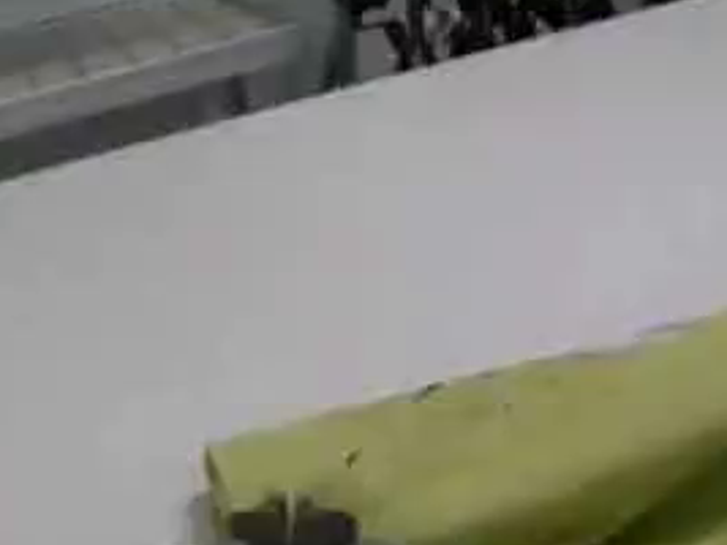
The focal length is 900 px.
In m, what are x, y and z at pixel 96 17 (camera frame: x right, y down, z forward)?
(-0.374, -0.356, 1.230)

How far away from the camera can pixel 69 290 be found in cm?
39.7

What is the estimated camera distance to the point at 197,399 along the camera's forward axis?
12.36 inches

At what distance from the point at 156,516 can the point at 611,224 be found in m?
0.23

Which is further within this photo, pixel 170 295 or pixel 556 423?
pixel 170 295

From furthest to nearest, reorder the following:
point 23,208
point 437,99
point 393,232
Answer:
point 437,99, point 23,208, point 393,232

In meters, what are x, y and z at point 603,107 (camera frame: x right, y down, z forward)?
(0.130, -0.091, 0.527)

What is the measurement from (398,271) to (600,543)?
16.4 centimetres

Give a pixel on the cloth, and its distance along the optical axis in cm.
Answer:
[720, 475], 25.8 cm

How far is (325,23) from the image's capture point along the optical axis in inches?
38.36

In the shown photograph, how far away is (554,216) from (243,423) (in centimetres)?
18.4

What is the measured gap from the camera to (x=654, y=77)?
562 millimetres

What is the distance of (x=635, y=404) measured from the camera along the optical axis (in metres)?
0.26

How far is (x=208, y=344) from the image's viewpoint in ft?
1.13

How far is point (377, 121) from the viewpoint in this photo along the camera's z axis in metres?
0.55

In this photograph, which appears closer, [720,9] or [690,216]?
[690,216]

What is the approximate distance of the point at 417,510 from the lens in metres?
0.24

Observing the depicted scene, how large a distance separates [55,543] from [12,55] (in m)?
0.99
